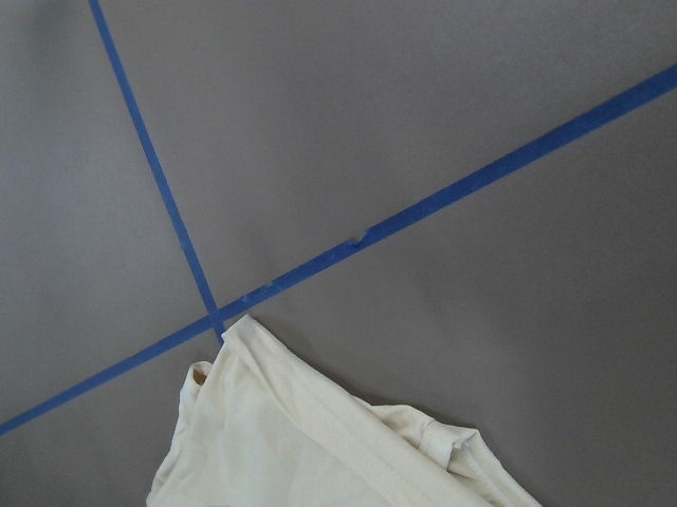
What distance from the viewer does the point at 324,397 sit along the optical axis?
1.028 feet

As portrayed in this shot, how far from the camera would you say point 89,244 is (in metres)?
0.422

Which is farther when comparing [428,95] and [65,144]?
[65,144]

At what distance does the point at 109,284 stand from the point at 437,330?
0.282 m

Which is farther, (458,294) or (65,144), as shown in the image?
(65,144)

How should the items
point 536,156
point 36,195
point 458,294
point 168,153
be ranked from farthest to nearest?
point 36,195 → point 168,153 → point 458,294 → point 536,156

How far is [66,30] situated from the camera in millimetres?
426

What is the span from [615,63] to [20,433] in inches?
22.69

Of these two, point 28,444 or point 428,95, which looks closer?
point 428,95

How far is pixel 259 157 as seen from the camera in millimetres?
336

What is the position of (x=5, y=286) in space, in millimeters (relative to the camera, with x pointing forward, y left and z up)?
(482, 330, -34)

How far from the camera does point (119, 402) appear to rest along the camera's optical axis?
1.349 ft

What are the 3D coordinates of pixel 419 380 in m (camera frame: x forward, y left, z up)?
(0.292, -0.047, -0.077)

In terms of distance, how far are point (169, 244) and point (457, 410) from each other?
0.241 m

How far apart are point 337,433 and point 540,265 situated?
0.526ft

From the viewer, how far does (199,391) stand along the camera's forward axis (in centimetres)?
35.0

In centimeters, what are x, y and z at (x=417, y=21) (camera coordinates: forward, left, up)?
(28.2, -4.5, 13.3)

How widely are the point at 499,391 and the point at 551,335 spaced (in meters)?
0.043

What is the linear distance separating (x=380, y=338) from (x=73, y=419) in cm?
31.5

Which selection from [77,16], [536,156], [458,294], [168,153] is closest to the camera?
[536,156]

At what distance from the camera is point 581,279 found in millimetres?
249

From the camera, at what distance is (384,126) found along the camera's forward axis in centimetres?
29.4

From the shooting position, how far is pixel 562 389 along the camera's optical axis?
0.838 feet
